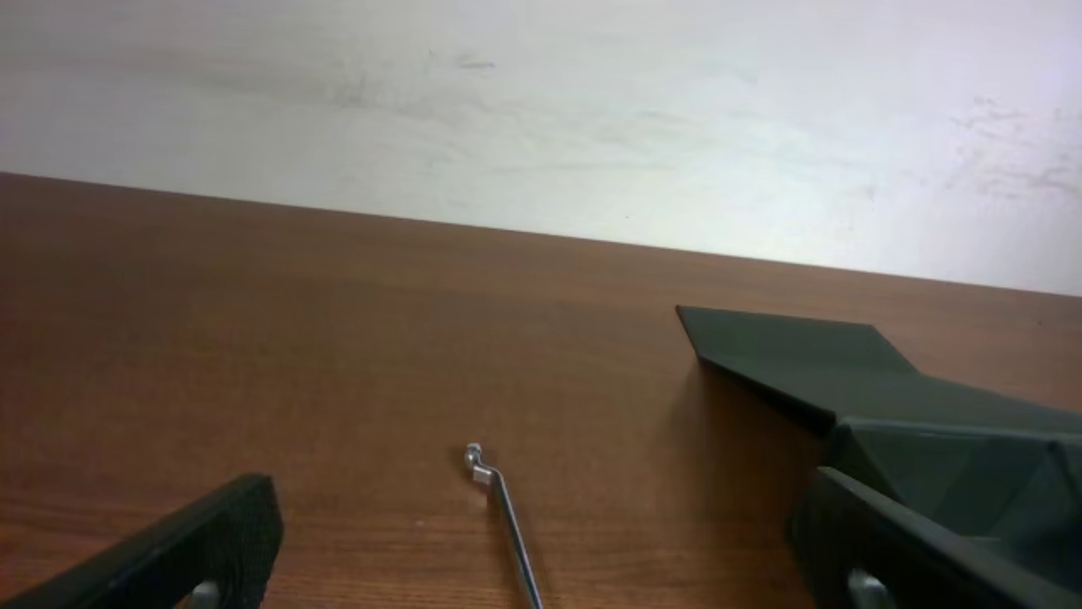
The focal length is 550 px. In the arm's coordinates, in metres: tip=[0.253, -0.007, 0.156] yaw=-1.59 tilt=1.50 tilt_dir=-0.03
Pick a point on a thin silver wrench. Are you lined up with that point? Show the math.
Thin silver wrench: at (486, 474)
Going straight down, the gripper lands: below the picture
Offset right in the picture ≈ -0.008 m
Offset up in the picture ≈ 0.154 m
Picture right, in the arm's axes = (cos(yaw), sin(yaw)) = (cos(-1.59), sin(-1.59)) = (-0.019, -1.000)
Picture up, in the arm's axes = (-sin(yaw), cos(yaw)) = (1.000, -0.019)
Move = offset right * picture right + offset up * picture up = -0.008 * (-0.019, -1.000) + 0.154 * (1.000, -0.019) = (0.154, 0.005) m
Target = tip + move = (0.253, -0.007) + (0.154, 0.005) = (0.407, -0.002) m
Length of the move = sqrt(0.154^2 + 0.005^2) = 0.154 m
Lined up (within 0.02 m)? 0.154 >= 0.02, so no
